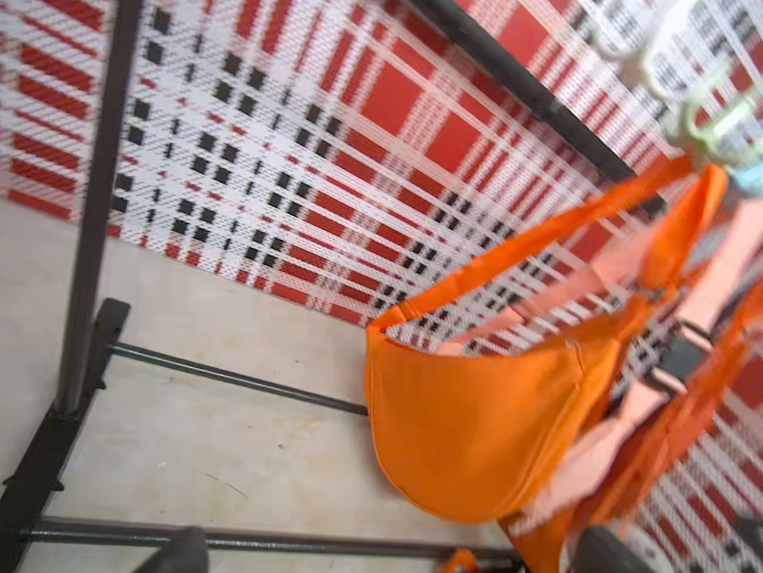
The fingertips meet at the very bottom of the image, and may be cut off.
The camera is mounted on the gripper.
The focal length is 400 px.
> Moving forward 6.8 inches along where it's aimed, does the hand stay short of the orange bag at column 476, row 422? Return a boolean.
true
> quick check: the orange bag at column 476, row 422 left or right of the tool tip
right
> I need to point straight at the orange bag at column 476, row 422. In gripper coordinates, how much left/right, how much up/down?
right by 3.6 inches, down by 7.4 inches
